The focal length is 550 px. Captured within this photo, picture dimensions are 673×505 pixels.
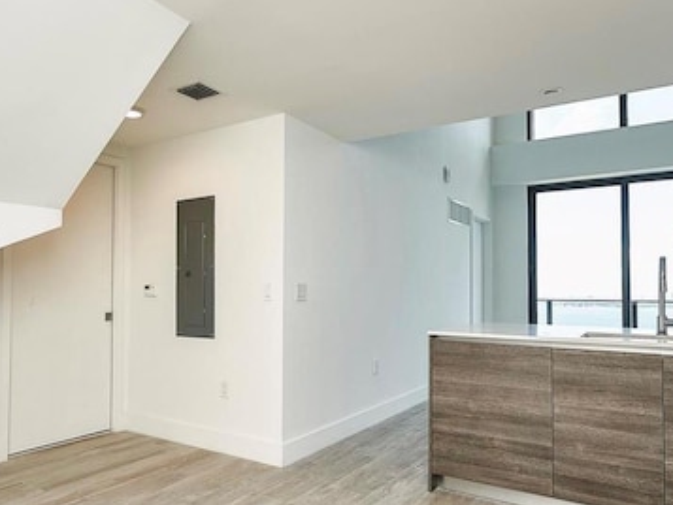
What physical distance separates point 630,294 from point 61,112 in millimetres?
6113

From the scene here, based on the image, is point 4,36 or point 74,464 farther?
point 74,464

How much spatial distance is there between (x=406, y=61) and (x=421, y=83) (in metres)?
0.33

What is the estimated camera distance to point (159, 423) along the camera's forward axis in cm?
430

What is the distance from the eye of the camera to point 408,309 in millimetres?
5118

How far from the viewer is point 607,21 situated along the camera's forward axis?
7.55 ft

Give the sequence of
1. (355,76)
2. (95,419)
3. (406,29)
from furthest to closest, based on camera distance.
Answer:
(95,419) → (355,76) → (406,29)

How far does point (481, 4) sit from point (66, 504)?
3.25 meters

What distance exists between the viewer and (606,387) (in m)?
2.64

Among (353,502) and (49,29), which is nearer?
(49,29)

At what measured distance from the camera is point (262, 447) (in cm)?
371

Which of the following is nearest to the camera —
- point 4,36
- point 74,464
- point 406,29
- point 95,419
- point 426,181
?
point 4,36

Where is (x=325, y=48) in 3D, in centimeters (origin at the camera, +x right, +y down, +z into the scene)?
(-5, -100, 263)

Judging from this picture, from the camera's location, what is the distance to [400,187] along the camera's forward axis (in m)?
5.02

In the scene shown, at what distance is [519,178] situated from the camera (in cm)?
686

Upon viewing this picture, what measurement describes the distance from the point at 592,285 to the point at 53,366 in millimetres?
5772

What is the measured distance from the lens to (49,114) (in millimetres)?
2394

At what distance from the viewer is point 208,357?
4.06m

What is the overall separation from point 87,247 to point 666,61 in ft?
13.3

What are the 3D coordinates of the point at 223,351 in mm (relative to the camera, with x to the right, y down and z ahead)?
(-804, 704, 3975)

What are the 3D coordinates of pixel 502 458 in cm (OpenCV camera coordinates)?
(89, 110, 293)

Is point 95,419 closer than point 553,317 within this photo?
Yes

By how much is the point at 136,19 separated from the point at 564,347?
2.50m
